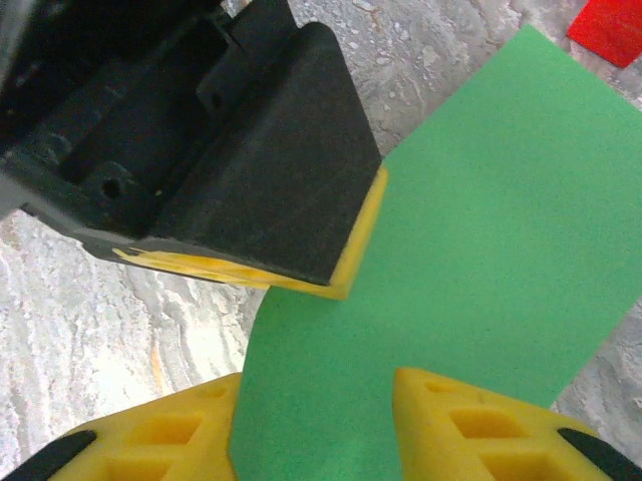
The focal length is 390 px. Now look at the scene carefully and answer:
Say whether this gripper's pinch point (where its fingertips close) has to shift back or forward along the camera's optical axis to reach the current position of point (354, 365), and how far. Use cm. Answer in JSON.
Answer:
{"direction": "forward", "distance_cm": 3.9}

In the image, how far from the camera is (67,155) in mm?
52

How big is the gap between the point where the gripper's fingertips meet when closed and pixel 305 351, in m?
0.043

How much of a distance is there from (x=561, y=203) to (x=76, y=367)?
20.3 centimetres

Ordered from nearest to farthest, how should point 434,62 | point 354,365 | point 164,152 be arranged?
point 164,152 → point 354,365 → point 434,62

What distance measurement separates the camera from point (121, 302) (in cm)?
16.0

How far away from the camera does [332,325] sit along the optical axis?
0.454 feet

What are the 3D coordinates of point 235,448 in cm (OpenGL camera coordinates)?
(-1.6, -3.9, -7.3)

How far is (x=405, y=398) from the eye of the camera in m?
0.081

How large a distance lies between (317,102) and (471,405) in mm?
65

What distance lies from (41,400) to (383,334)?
137 millimetres

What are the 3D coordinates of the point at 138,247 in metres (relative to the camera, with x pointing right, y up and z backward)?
(-0.031, -0.001, -0.067)

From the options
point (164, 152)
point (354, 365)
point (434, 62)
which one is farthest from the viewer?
point (434, 62)

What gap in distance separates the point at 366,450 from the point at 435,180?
10.2 cm

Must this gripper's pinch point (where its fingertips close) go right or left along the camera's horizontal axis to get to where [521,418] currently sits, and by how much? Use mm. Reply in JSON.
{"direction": "right", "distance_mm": 33}

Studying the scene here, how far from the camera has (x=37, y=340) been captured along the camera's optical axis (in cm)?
15.9

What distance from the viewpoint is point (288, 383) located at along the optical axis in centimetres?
13.4

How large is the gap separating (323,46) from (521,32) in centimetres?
13.9

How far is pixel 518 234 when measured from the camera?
0.496ft

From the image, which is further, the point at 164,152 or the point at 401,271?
the point at 401,271

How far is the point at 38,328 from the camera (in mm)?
160

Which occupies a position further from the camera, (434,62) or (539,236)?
(434,62)

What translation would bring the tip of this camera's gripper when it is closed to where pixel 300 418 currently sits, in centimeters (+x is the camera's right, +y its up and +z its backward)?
(-0.8, -2.4, -3.7)

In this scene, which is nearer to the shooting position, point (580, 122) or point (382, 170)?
point (382, 170)

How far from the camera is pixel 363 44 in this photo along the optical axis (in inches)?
7.12

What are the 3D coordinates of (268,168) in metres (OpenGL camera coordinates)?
(-0.010, 0.013, -0.069)

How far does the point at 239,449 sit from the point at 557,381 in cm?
11.8
